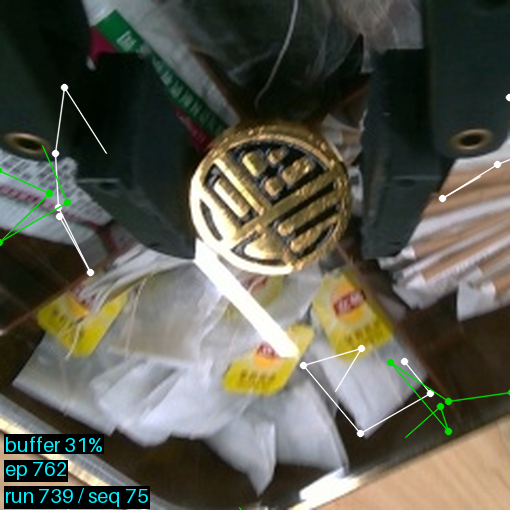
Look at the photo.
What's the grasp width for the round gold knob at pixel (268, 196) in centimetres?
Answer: 3.0 cm
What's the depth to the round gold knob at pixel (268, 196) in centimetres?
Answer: 8.8 cm
